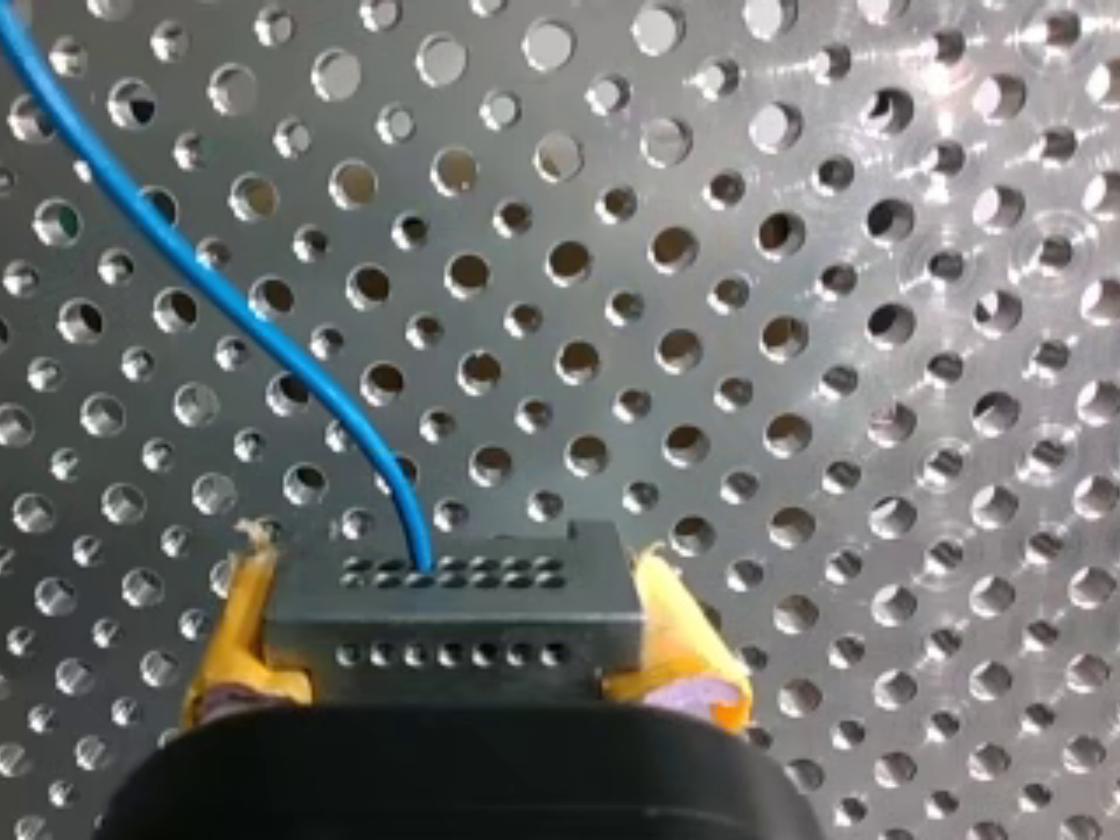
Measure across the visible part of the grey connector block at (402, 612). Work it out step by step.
Actual size ≈ 4.3 cm
Opposite edges: (267, 612), (638, 612)
Size in pixels = 638 - 267 = 371 px
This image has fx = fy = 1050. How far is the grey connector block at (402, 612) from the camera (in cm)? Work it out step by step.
Depth = focal length × actual size / size in pixels = 1050 × 4.3 / 371 = 12.2 cm
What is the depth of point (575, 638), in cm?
12.2
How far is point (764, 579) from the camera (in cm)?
22.4
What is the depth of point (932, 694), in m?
0.229
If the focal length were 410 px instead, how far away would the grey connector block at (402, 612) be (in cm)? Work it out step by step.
Depth = focal length × actual size / size in pixels = 410 × 4.3 / 371 = 4.8 cm
